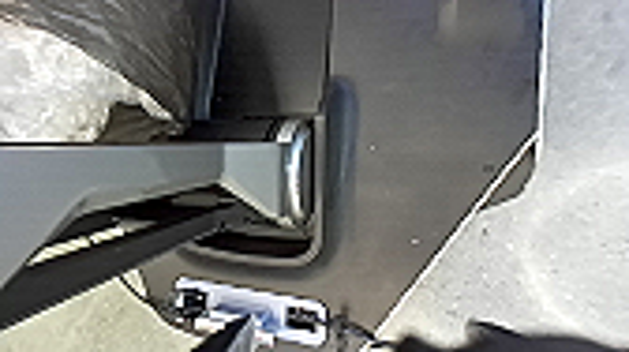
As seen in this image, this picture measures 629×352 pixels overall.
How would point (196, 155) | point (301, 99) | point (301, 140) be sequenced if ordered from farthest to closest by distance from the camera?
point (301, 99)
point (301, 140)
point (196, 155)

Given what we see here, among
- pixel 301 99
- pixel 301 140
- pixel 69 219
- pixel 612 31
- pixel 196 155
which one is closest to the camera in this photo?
pixel 69 219

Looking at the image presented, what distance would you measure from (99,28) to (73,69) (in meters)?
0.043

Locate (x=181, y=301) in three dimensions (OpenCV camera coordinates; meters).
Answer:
(-0.184, 0.176, 0.471)

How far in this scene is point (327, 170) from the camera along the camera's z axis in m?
0.379

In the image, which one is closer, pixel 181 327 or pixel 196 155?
pixel 196 155

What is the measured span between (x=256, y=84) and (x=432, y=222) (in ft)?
0.947

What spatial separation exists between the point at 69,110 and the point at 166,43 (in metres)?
0.120

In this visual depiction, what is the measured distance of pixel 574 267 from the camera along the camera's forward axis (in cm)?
59.4

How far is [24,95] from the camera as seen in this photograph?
22.9 cm

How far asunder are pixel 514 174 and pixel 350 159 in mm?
175

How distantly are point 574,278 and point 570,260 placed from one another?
0.113 ft

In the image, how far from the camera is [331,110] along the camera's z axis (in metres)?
0.390

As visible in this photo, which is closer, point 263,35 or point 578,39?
point 263,35

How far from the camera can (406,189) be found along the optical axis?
37.1 cm

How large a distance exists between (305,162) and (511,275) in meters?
0.509

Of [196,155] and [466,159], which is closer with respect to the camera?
[196,155]

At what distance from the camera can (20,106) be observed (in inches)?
9.06

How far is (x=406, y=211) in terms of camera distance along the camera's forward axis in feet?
1.215

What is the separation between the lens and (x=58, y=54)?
23.3 cm

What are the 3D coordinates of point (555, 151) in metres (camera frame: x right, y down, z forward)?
(0.420, -0.042, 0.586)

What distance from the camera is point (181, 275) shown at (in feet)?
1.586

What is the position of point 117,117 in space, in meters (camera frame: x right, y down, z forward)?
(-0.165, -0.049, 0.285)
